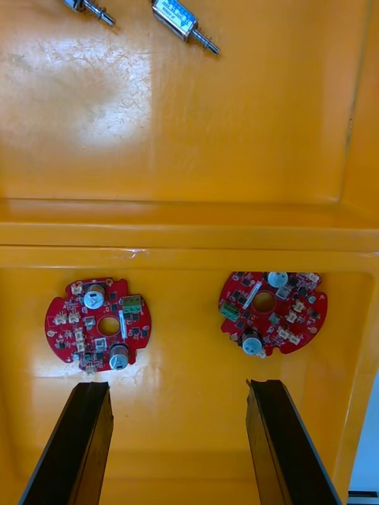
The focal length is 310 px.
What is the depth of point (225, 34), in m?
0.218
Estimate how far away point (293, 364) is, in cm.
29.5
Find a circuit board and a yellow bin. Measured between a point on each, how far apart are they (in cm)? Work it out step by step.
Circuit board: pixel (292, 311), depth ≈ 26.4 cm
Yellow bin: pixel (150, 158), depth ≈ 24.2 cm
Offset in the image plane ≈ 17.1 cm
Depth offset = 26.4 - 24.2 = 2.2 cm
Straight-line distance = sqrt(offset in the image plane^2 + depth offset^2) = sqrt(17.1^2 + 2.2^2) = 17.2 cm
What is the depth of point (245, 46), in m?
0.220
